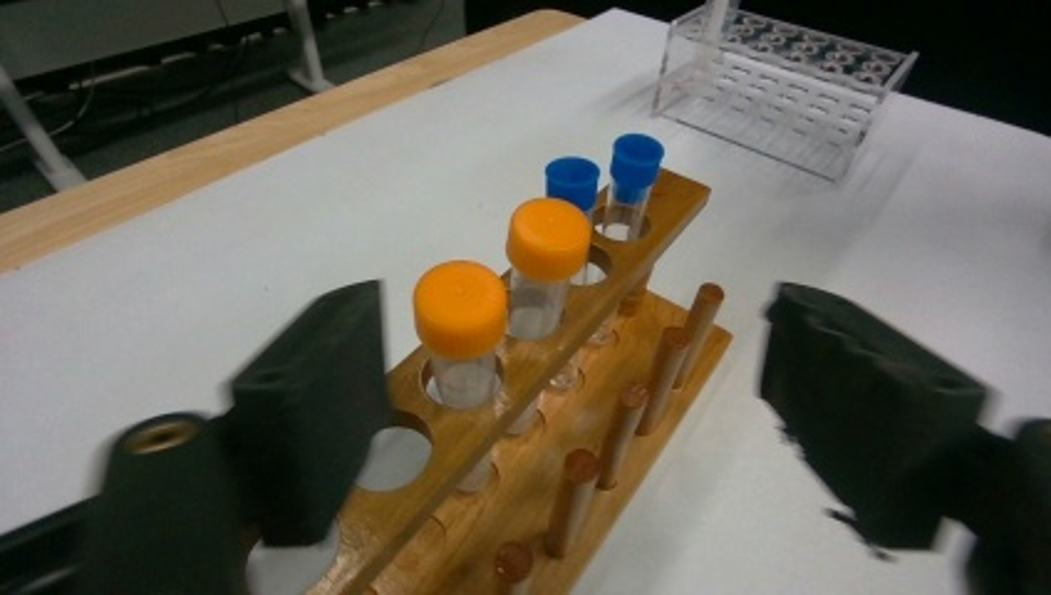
Question: is the orange cap seen at (x=462, y=293) less than 0.01 meters across
(A) Yes (B) No
Answer: B

Question: In camera terms, the target is the orange cap seen at (x=462, y=293): what left/right, up/down and forward/back move should the orange-capped tube seen at (x=549, y=234) make to get there? Answer in m.
Answer: 0.020 meters left / 0.015 meters down / 0.017 meters back

Question: Looking at this image, is the orange-capped tube narrow enough for a gripper whose fingers open to 0.037 meters?
(A) Yes (B) No
Answer: A

